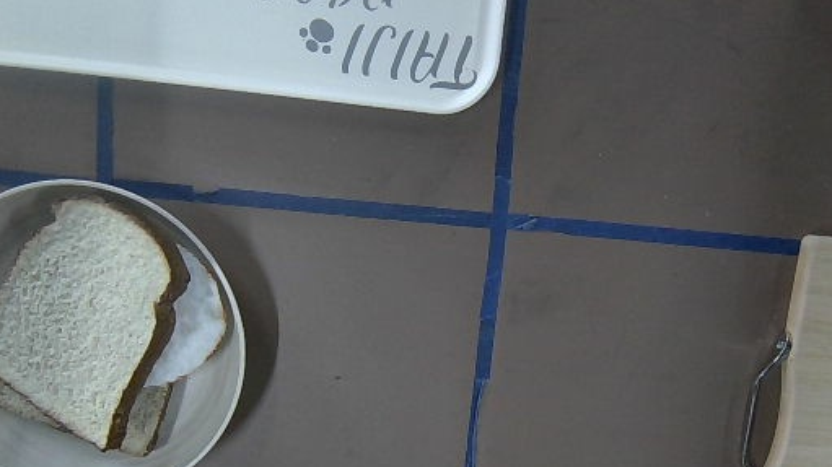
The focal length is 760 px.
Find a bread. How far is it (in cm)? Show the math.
Location: (77, 326)
Edge pixels: (8, 276), (158, 354)
Size in the image = sqrt((158 - 8)^2 + (354 - 276)^2) = 169 px
Actual size ≈ 10.3 cm
Distance = focal length * actual size / size in the image = 760 * 10.3 / 169 = 46.3 cm
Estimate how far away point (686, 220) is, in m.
0.47
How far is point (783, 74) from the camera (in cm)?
44.9
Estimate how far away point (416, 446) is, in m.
0.49
